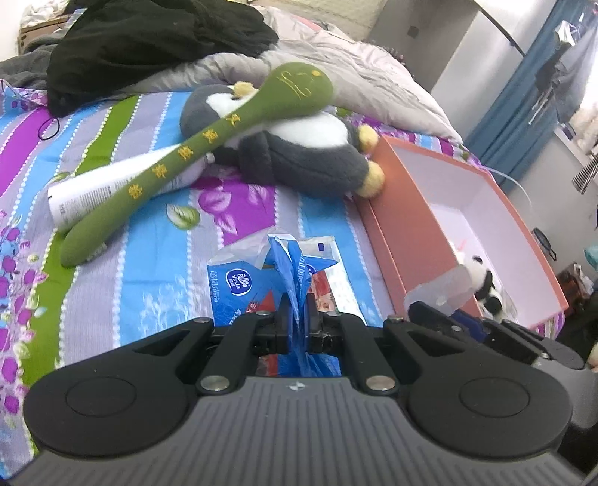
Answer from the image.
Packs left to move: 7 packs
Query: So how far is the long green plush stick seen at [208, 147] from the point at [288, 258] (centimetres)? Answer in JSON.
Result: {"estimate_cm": 22.5}
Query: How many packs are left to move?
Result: 7 packs
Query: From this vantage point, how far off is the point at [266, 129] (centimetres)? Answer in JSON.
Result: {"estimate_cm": 36.7}
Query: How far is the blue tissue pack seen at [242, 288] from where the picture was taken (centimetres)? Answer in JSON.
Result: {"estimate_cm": 15.2}
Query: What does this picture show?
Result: A black gripper is in front of a blue plastic package on a bed with a colorful striped cover, with plush toys, a pink box and rumpled bedding around it.
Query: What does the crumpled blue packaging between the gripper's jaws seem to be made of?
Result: It seems to be made of thin, shiny plastic.
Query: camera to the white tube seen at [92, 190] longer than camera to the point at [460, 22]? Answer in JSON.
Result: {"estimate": false}
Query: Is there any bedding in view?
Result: Yes, there is.
